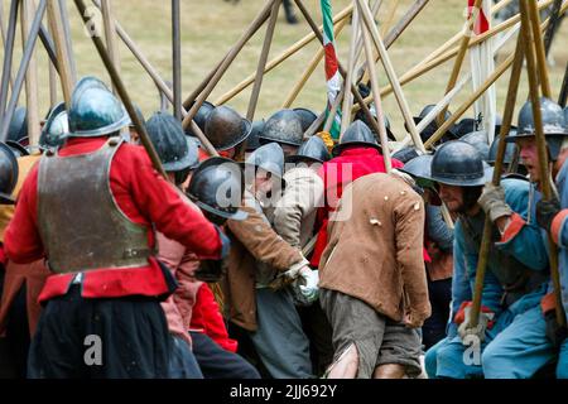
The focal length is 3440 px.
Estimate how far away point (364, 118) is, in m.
24.88
